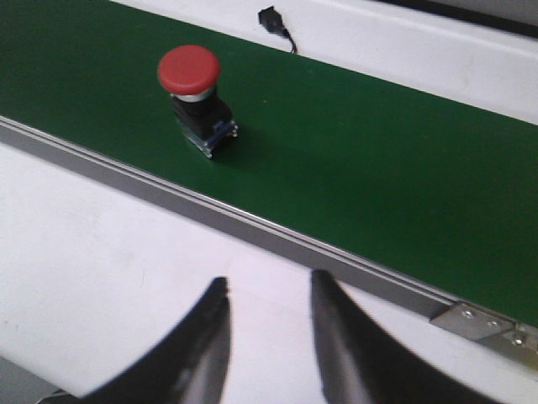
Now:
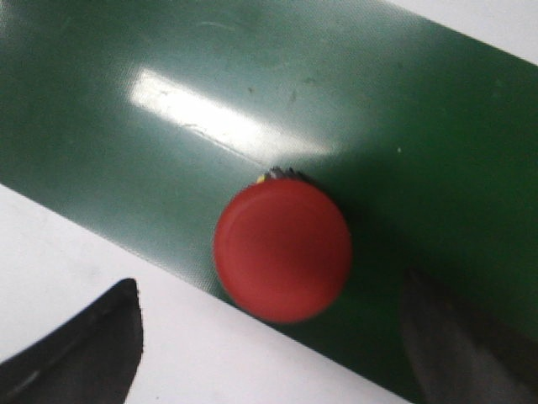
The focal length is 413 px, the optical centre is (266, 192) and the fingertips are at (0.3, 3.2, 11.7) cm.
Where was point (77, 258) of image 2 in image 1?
[117, 246]
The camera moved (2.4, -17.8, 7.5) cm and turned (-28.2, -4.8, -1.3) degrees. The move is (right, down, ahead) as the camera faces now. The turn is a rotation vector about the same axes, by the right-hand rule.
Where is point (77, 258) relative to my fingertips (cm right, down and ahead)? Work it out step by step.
Match in image 1: (117, 246)
Lens distortion: small
Corrected for the turn = (117, 246) rotated by (28.2, 4.8, 1.3) degrees = (149, 34)
Disparity in y = 34 - 258 = -224 px
Pixels from centre = 34 - 192 = -158 px
Depth = (focal length * move down - pixels from centre * move ahead) / disparity = (413 * (-17.8) - (-158) * 7.5) / (-224) = (-7351.4 - (-1185)) / (-224) = -6166.4 / (-224) = 27.5 cm
Right of the camera = (x - centre x) * depth / focal length = (77 - 266) * 27.5 / 413 = -12.6 cm
Down from the camera = (y - centre y) * depth / focal length = (258 - 192) * 27.5 / 413 = 4.4 cm
From the fingertips = (right, down, depth) - fingertips = (-12.6, 4.4, 27.5) - (0.3, 3.2, 11.7) = (-12.9, 1.2, 15.8) cm
Between the fingers? no
